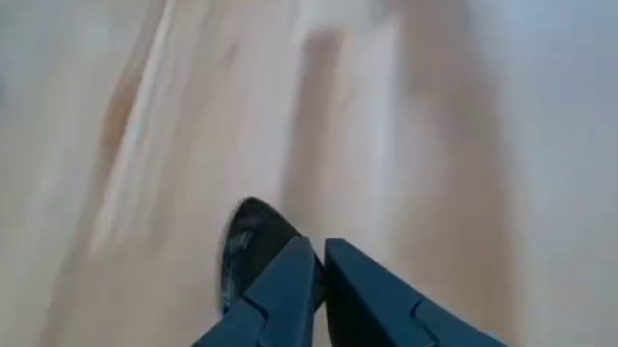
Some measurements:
Question: Is the spot at [392, 305] farther from the camera than the spot at [256, 32], or is it the other way around?
Answer: spot at [256, 32]

Question: The spot at [64, 41] is how far from the spot at [392, 305]? I need it in cm.
Answer: 28.2

Question: Which lies at a shorter distance from the camera: the spot at [296, 260] or the spot at [153, 224]?
Answer: spot at [296, 260]

Question: Work out which of the spot at [64, 41] and the spot at [161, 173] is closer to the camera.
Answer: spot at [161, 173]

Question: Is the spot at [404, 276] out past 8.4 centimetres from the camera?
Answer: Yes.

Question: Judging from the image, how far is the spot at [296, 260] from the spot at [256, 32]? I need it in cm.
Answer: 17.4

